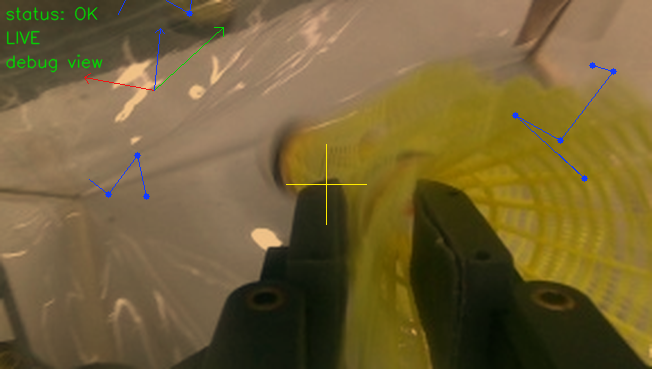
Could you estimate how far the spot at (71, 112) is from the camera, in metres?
0.25 meters
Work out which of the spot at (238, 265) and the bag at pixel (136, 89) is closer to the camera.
The spot at (238, 265)
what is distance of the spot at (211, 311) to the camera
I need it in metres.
0.21 meters
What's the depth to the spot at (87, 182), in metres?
0.23 meters
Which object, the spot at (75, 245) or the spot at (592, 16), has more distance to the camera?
The spot at (592, 16)
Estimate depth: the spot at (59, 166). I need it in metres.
0.23 meters
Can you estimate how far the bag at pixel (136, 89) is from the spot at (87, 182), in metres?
0.05 meters
